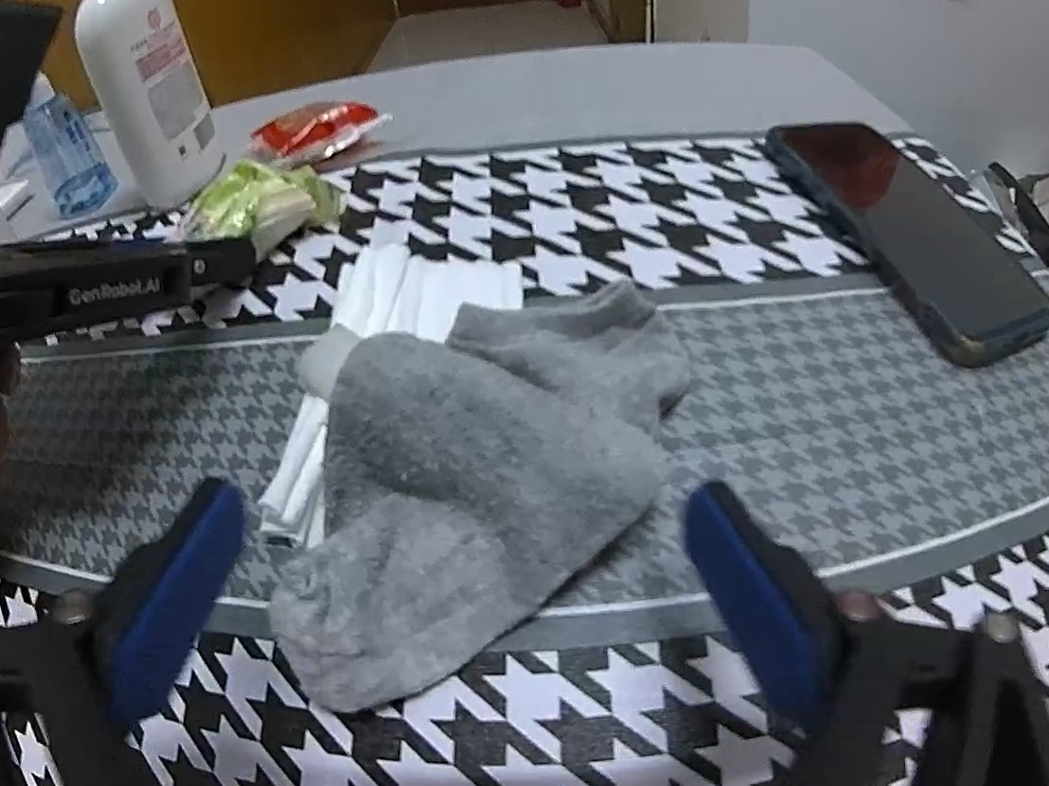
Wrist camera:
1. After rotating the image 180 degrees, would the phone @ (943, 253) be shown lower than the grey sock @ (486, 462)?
yes
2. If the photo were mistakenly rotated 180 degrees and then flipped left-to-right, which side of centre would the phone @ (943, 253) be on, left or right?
right
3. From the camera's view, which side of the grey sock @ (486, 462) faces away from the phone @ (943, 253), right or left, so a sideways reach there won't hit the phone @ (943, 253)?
left
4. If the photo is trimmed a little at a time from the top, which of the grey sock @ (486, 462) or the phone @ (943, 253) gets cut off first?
the phone
